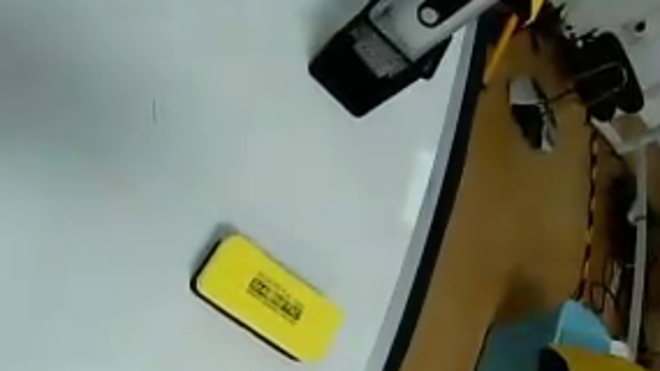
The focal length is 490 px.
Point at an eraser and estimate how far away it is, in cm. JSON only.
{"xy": [269, 297], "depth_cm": 33.9}
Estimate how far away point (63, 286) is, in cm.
30.4
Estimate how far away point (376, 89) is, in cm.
42.7
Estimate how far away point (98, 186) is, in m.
0.338
